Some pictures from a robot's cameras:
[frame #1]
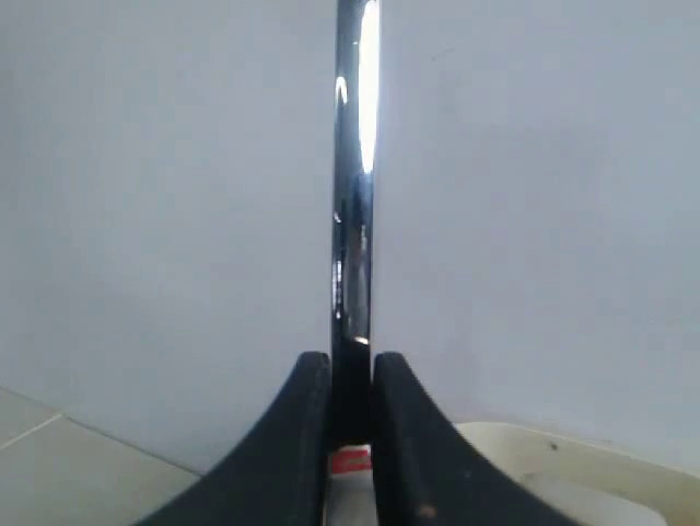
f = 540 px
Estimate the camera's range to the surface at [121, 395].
54.9cm

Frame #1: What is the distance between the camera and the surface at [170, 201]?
43.1cm

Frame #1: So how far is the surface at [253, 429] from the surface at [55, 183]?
49.9cm

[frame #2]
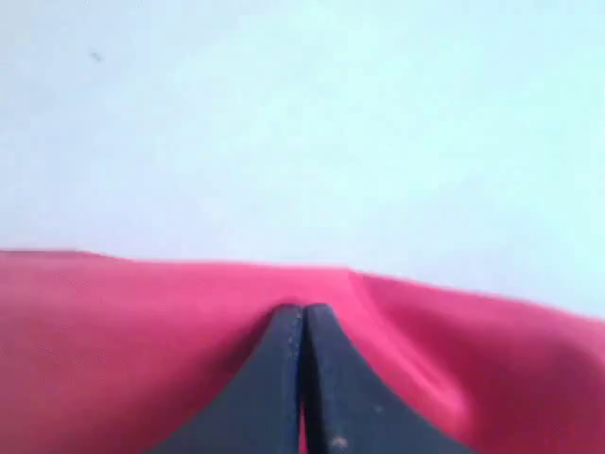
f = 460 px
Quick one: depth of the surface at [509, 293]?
17.9cm

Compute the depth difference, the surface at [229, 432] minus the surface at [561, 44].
-14.4cm

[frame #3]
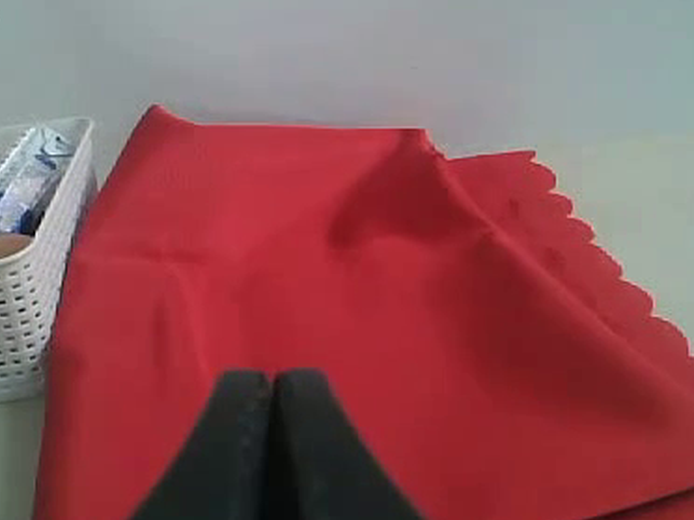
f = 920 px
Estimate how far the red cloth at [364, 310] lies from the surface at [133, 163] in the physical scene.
18.5cm

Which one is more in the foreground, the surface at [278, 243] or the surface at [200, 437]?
the surface at [200, 437]

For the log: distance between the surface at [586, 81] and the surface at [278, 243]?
27.2cm

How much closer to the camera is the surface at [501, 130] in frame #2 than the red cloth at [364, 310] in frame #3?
33.4cm

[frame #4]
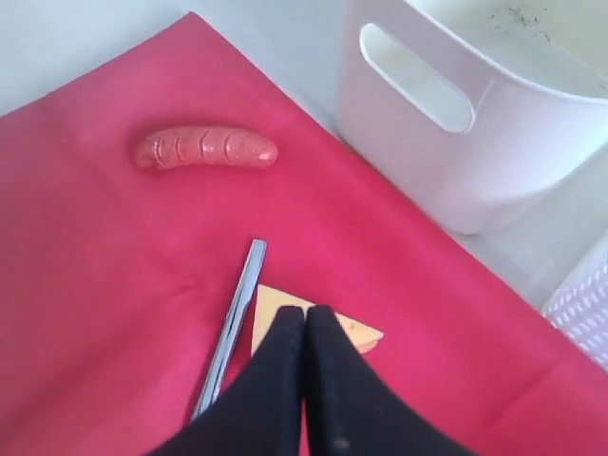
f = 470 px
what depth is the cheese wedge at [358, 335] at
24.3cm

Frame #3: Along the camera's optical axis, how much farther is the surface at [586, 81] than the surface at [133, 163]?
10.4cm

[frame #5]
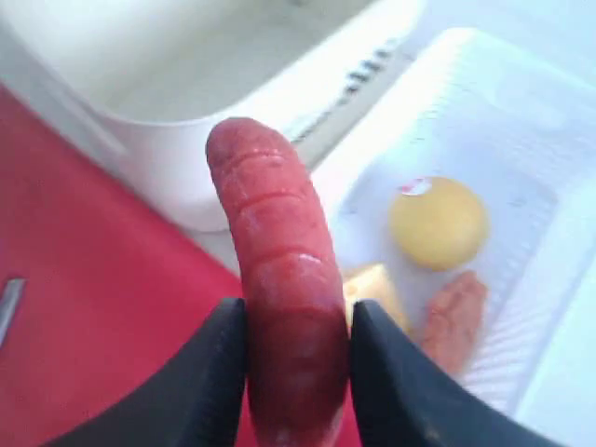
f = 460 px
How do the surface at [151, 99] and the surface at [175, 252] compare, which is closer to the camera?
the surface at [175, 252]

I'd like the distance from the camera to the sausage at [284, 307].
9.9cm

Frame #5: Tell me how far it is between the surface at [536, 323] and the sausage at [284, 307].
19.5cm

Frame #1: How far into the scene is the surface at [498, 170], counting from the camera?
29.2cm

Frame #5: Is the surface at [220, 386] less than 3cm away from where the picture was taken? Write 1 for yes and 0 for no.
0

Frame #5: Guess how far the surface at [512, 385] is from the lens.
21.6cm

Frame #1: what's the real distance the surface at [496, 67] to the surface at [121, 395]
47.4cm

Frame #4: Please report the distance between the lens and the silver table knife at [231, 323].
26.8cm

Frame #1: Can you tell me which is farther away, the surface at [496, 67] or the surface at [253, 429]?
the surface at [496, 67]

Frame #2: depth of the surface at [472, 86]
20.6cm

